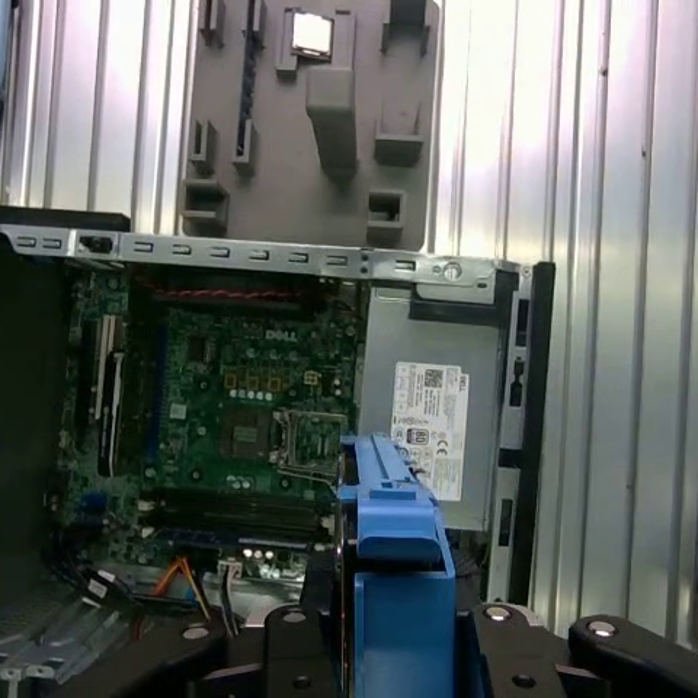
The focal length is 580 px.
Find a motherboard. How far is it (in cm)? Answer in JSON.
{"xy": [211, 386], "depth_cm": 47.9}
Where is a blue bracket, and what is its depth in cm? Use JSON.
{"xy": [404, 578], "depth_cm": 12.4}
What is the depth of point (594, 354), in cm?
49.0
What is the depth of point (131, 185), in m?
0.51
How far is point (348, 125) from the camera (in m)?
0.38
